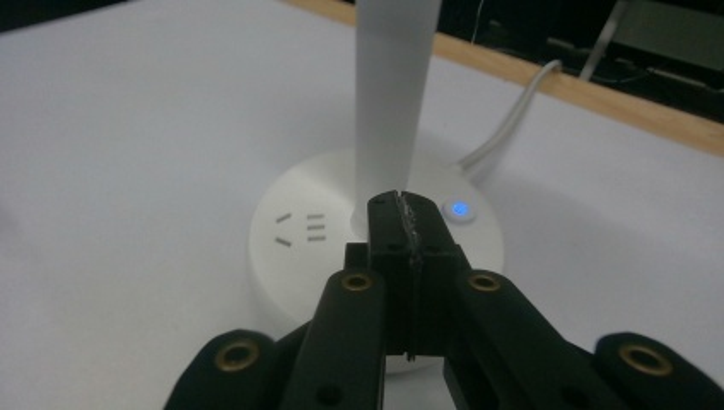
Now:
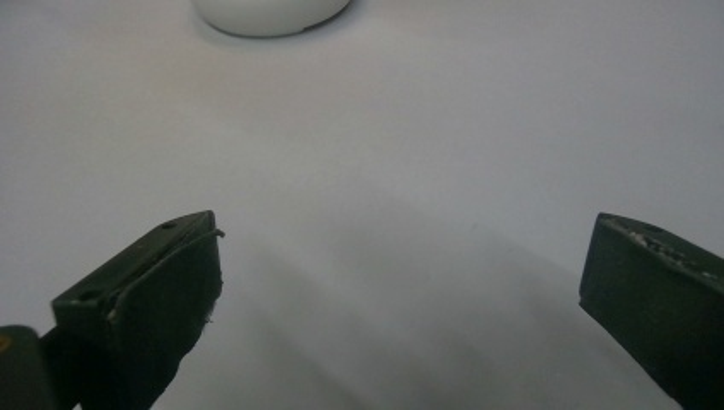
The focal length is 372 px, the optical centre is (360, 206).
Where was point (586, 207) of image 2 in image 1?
out of view
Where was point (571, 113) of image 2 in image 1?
out of view
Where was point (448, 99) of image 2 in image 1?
out of view
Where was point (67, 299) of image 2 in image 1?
on the gripper
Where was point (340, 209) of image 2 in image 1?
out of view
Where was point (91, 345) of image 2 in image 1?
on the gripper
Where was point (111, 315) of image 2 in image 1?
on the gripper
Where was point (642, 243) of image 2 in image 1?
on the gripper
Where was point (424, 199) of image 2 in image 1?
out of view
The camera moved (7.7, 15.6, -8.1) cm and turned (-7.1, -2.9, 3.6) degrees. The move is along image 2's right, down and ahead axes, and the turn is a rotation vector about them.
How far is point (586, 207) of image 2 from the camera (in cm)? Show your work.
Same point in image 1: out of view, so can't triangulate
Estimated depth ≈ 15.7 cm
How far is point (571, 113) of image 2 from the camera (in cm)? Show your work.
Same point in image 1: out of view, so can't triangulate
Estimated depth ≈ 19.1 cm
